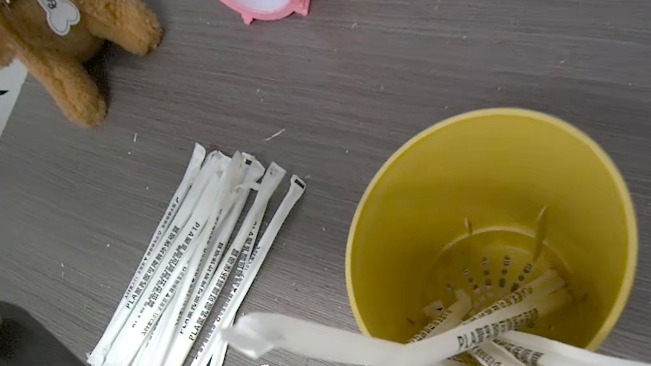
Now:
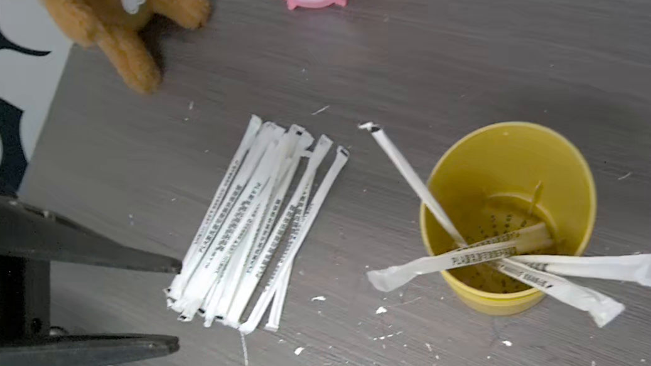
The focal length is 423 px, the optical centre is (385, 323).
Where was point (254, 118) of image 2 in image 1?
[198, 147]
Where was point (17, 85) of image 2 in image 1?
out of view
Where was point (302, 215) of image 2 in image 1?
[247, 261]
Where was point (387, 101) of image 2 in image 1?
[354, 120]
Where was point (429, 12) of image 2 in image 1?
[404, 14]
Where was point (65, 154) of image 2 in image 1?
[4, 198]
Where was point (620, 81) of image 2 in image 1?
out of view
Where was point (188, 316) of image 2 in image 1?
out of view
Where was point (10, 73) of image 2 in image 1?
out of view
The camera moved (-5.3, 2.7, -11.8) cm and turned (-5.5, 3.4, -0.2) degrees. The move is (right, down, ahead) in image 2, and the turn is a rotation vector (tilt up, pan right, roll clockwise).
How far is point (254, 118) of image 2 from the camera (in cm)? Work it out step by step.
Match in image 1: (198, 147)
Lens distortion: small, but non-square pixels can throw off triangulation
Estimated depth ≈ 52.1 cm
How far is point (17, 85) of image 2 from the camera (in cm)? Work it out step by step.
Match in image 1: out of view, so can't triangulate
Estimated depth ≈ 62.8 cm
